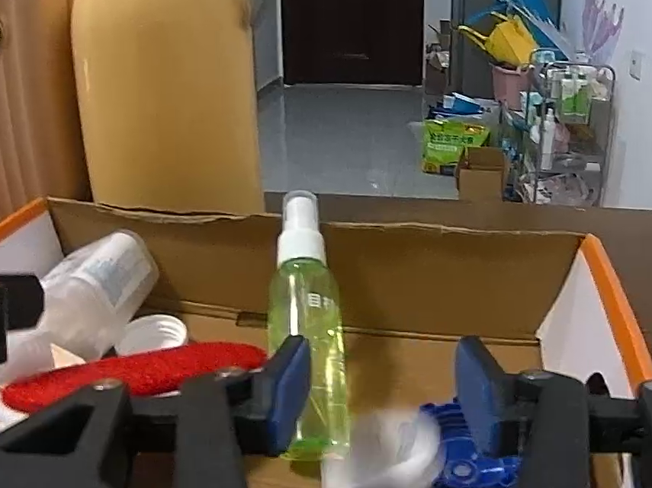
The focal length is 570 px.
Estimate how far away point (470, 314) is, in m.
0.30
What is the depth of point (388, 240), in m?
0.29
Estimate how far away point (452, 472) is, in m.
0.19
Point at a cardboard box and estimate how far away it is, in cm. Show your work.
Pixel: (482, 169)
Endpoints: (456, 174), (507, 174)
Span in the image = 507 - 456 = 51 px
Actual span ≈ 18.8 cm
Depth = focal length × actual span / span in the image = 570 × 18.8 / 51 = 210.1 cm
